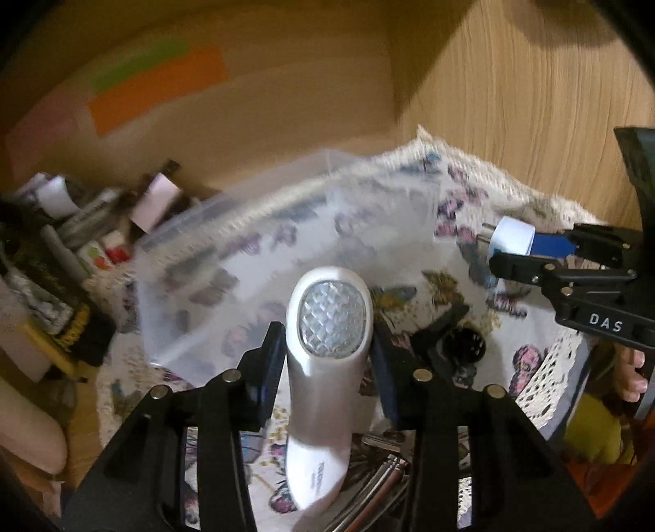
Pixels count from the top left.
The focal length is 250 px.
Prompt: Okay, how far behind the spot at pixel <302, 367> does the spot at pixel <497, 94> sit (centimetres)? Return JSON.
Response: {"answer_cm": 14.1}

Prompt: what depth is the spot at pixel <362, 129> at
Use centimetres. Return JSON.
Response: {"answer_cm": 43.6}

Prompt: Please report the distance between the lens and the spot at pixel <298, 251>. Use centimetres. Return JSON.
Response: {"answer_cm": 27.5}

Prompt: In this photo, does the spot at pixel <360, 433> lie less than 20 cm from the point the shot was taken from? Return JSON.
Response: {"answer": true}

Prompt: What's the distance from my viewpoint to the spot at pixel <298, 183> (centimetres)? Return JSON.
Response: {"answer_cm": 30.9}

